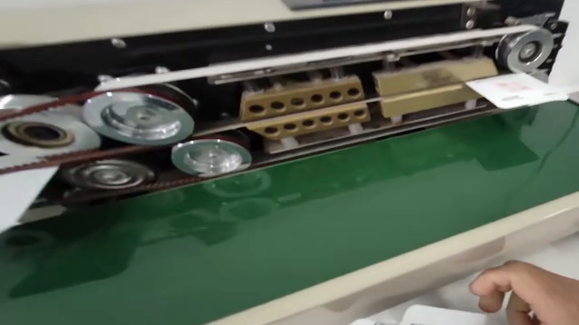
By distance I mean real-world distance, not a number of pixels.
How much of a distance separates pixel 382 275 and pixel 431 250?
34mm

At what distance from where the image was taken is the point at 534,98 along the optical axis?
0.564 ft

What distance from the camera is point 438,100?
0.243 meters

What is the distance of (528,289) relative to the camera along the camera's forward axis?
0.426 feet

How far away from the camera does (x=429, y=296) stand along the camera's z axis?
245 mm

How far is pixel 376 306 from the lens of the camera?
207 mm

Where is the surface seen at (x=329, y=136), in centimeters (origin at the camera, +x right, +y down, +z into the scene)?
(3.3, -3.1, 27.8)

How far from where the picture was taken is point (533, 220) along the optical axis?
140 millimetres

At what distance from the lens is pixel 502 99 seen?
18.3 cm

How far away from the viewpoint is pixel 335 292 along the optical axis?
158 mm

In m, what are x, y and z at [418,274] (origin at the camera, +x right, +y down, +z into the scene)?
(0.069, 0.089, 0.157)

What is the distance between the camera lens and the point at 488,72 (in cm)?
21.5

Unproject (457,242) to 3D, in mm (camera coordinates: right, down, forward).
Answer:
(93, 65, 153)
